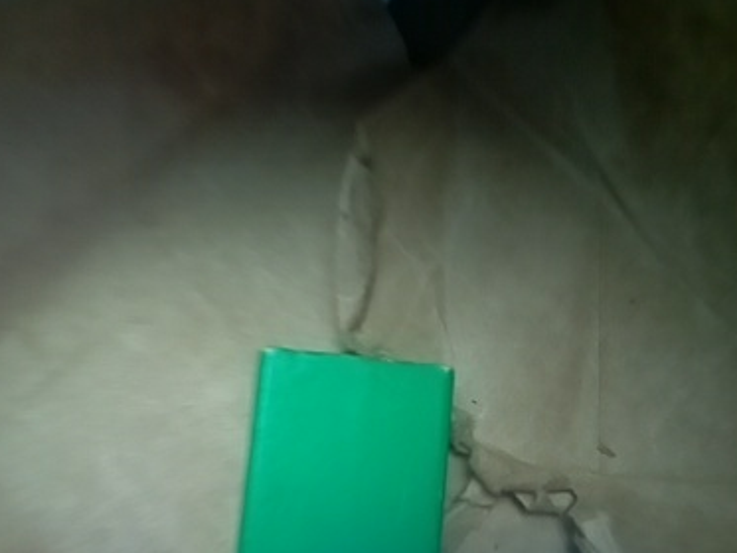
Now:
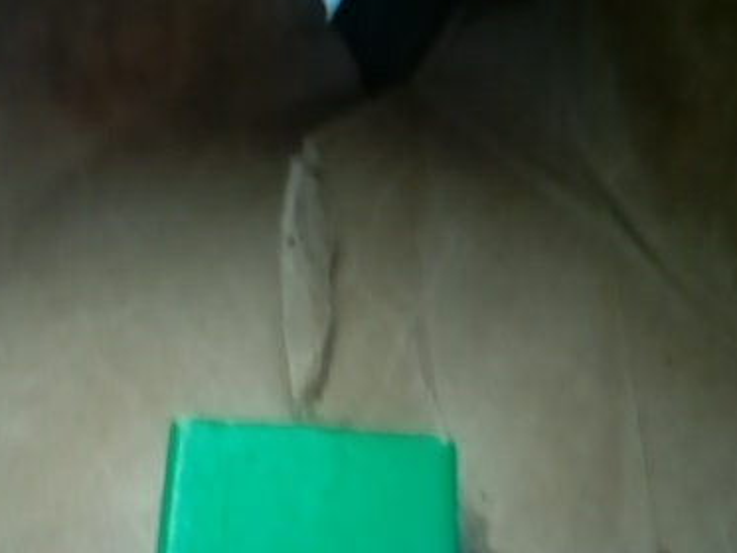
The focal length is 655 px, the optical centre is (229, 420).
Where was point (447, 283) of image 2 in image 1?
[462, 235]
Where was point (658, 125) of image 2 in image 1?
[646, 109]
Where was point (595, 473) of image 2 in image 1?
[560, 387]
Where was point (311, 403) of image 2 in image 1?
[353, 333]
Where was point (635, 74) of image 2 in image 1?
[631, 65]
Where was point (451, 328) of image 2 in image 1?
[462, 272]
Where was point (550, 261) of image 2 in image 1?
[545, 219]
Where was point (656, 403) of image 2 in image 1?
[615, 336]
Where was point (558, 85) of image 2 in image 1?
[567, 71]
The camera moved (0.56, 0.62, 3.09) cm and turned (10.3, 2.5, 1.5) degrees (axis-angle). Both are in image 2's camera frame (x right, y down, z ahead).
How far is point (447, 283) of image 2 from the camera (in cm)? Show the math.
Match in image 1: (462, 235)
Lens distortion: small
Without the rotation = (462, 235) rotated by (-10.3, -2.5, -1.5) degrees = (420, 354)
Disparity in y = 354 - 283 = 71 px
Pixels from centre = 354 - 420 = -66 px
Depth = (focal length · move down - pixels from centre · move ahead) / disparity = (655 · 0.62 - (-66) · 3.09) / 71 = (406.1 - (-203.94)) / 71 = 610.04 / 71 = 8.6 cm
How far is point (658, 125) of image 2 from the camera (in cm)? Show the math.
Match in image 1: (646, 109)
Lens distortion: too large to triangulate
Estimated depth ≈ 8.7 cm
